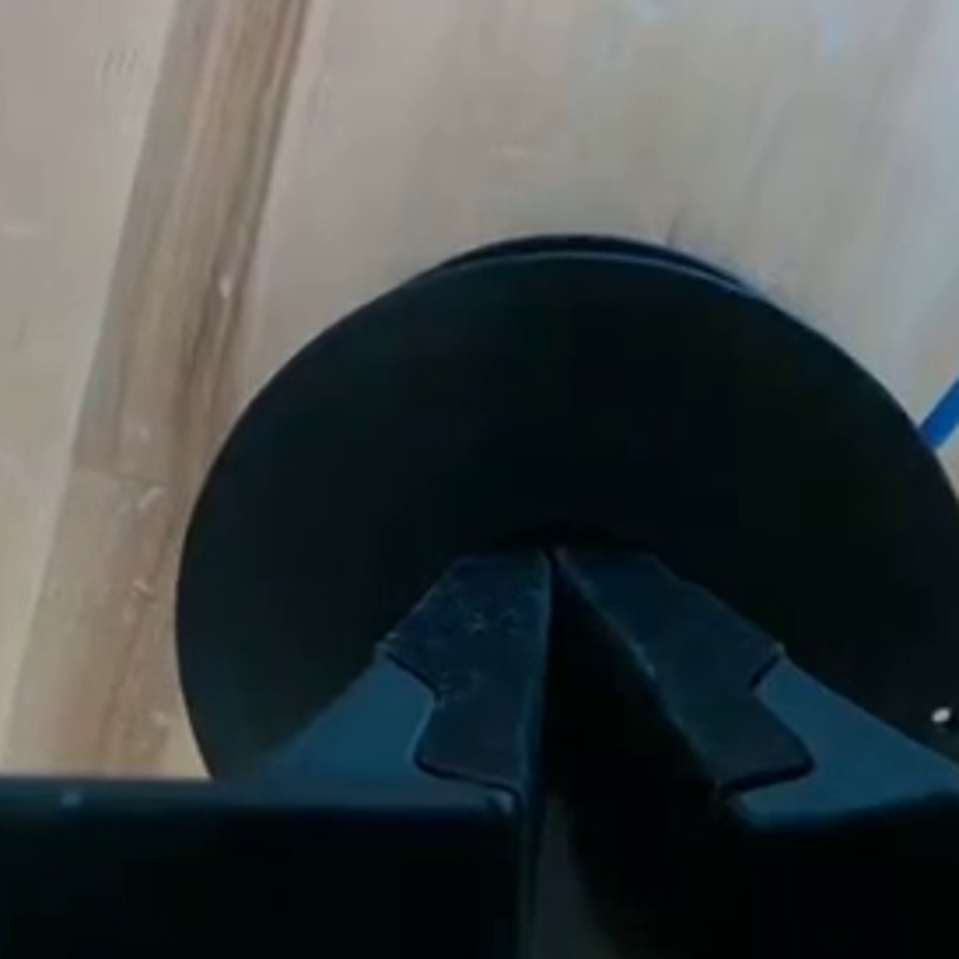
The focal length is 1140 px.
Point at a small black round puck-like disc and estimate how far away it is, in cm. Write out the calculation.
Location: (568, 393)
Edge pixels: (198, 508), (954, 497)
Span in the image = √((954 − 198)² + (508 − 497)²) = 756 px
True span ≈ 7.3 cm
Depth = focal length × true span ÷ span in the image = 1140 × 7.3 ÷ 756 = 11.0 cm
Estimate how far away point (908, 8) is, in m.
0.11
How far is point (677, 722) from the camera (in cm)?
6.5
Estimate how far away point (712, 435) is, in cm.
10.4
